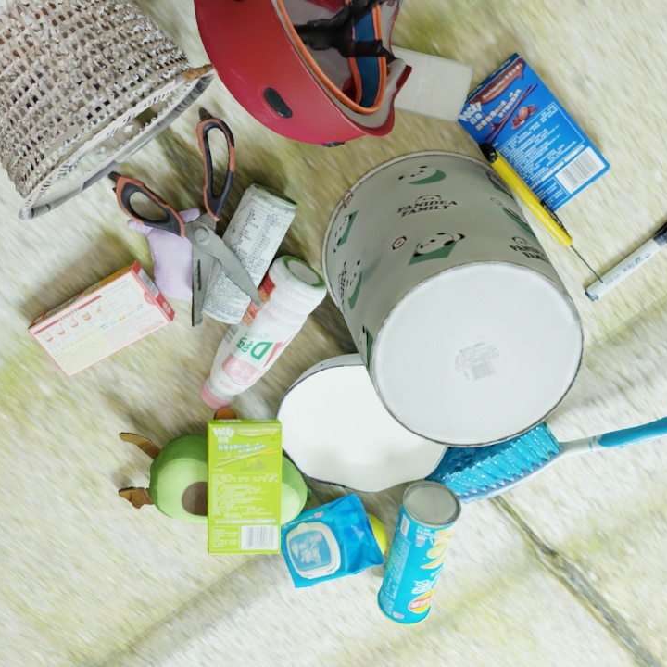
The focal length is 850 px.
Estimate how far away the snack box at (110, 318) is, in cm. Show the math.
Edges: (45, 351), (158, 289)
Real size across the line of sight ≈ 14.6 cm
Size in the image = √((158 − 45)² + (351 − 289)²) = 129 px
Distance = focal length × real size / size in the image = 850 × 14.6 / 129 = 96.2 cm
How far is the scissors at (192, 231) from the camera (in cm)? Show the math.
Edges: (110, 175), (201, 322)
Real size across the line of sight ≈ 17.9 cm
Size in the image = √((201 − 110)² + (322 − 175)²) = 173 px
Distance = focal length × real size / size in the image = 850 × 17.9 / 173 = 87.9 cm
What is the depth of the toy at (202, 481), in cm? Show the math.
Edges: (118, 491), (309, 491)
Real size across the line of sight ≈ 23.3 cm
Size in the image = 309 − 118 = 191 px
Distance = focal length × real size / size in the image = 850 × 23.3 / 191 = 103.7 cm
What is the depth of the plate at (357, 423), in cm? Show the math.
Edges: (313, 365), (421, 479)
Real size across the line of sight ≈ 18.4 cm
Size in the image = √((421 − 313)² + (479 − 365)²) = 157 px
Distance = focal length × real size / size in the image = 850 × 18.4 / 157 = 99.6 cm
